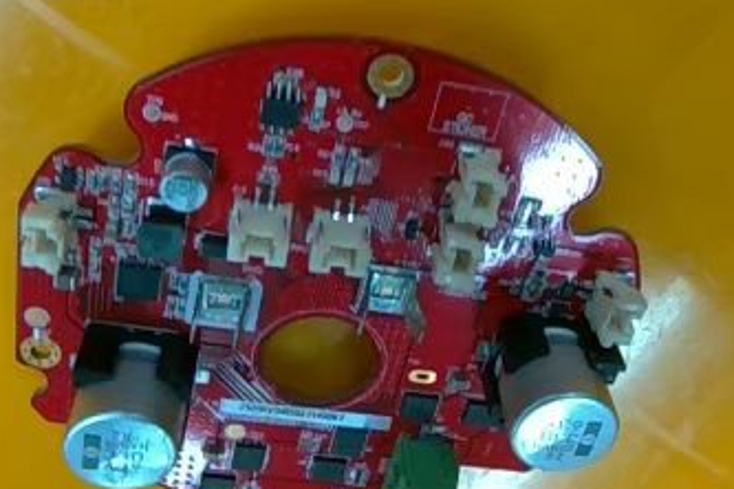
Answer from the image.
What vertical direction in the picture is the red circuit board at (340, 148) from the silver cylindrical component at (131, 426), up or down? up
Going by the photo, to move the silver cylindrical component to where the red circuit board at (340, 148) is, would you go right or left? right
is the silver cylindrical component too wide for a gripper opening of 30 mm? No
